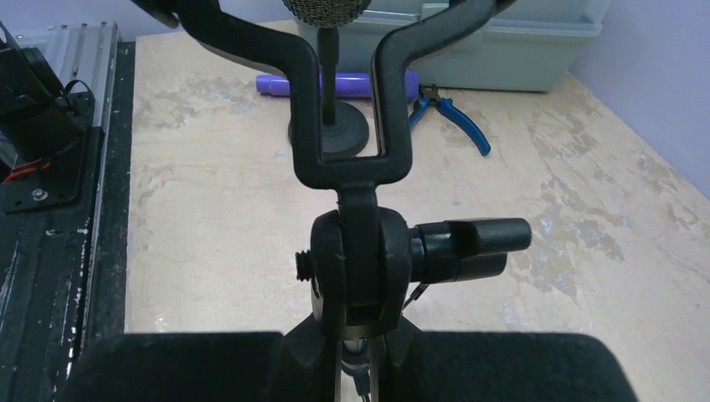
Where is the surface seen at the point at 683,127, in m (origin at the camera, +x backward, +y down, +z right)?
(-0.488, -0.106, 0.438)

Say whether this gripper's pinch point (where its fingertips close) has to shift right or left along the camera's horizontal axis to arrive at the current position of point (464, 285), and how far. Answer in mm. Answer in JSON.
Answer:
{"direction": "right", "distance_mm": 110}

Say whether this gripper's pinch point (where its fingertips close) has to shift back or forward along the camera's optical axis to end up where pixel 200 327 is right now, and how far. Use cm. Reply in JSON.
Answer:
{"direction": "forward", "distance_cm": 19.2}

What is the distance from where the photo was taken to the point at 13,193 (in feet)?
1.309

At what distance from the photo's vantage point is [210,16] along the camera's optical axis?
84 mm

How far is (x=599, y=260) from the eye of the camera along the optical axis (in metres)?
0.407

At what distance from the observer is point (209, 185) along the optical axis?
43.6cm

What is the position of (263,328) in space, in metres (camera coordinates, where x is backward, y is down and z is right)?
(-0.341, 0.116, -0.092)

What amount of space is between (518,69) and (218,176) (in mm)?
453

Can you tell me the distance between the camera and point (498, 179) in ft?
1.539

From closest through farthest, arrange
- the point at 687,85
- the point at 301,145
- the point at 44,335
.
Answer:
1. the point at 301,145
2. the point at 44,335
3. the point at 687,85

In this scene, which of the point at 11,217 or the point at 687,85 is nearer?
the point at 11,217

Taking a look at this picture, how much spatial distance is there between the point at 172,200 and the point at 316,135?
1.303 ft

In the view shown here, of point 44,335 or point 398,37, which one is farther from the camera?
point 44,335

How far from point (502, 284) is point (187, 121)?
451 mm

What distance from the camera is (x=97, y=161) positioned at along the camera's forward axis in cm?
44.8

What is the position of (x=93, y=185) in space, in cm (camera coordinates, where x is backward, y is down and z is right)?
(-42.3, -2.4, -31.5)

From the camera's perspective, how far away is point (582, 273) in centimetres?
39.5

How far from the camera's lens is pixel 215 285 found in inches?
14.29

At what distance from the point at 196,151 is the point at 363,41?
268 mm

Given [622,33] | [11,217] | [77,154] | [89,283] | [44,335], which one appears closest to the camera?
[44,335]

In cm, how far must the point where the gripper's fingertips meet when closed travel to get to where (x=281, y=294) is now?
23.4

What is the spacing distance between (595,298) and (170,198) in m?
0.483

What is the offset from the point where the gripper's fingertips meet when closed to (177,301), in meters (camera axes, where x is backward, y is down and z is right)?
(-0.205, 0.057, -0.177)

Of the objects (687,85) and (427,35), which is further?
(687,85)

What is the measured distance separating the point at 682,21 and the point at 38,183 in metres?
0.817

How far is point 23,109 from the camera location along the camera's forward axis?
1.251 ft
